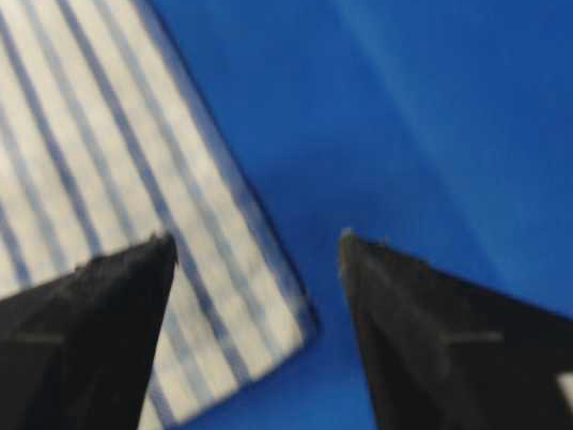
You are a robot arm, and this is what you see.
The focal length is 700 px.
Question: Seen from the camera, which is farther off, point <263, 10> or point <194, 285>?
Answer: Point <263, 10> is farther.

